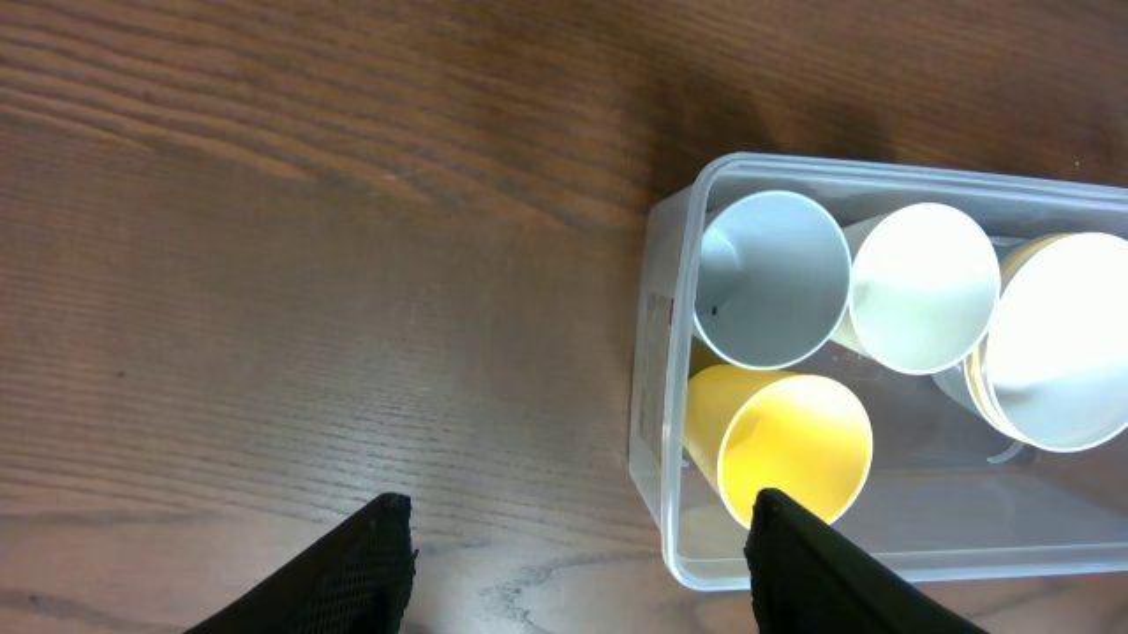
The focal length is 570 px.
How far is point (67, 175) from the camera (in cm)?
27.1
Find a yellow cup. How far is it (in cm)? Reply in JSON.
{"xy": [778, 423], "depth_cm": 30.3}
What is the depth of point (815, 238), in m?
0.26
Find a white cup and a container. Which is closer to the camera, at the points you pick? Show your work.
White cup: at (772, 273), depth ≈ 29.6 cm
Container: at (970, 511), depth ≈ 36.6 cm
Depths: 29.6 < 36.6
Closer: white cup
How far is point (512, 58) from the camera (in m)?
0.30
